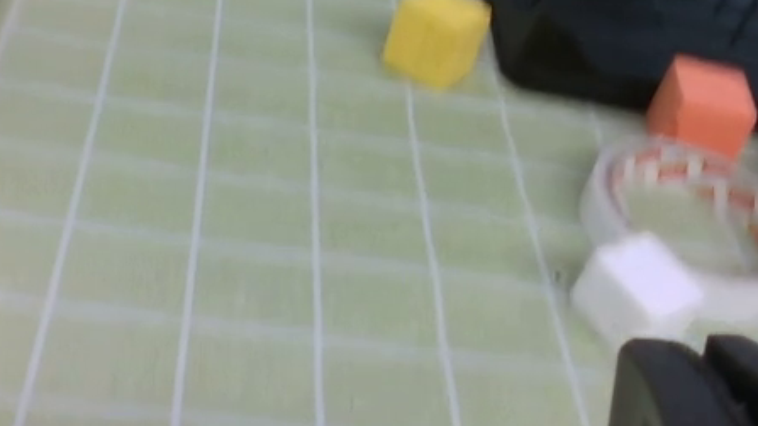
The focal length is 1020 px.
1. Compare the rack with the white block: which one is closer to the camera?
The white block.
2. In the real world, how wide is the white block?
0.046 m.
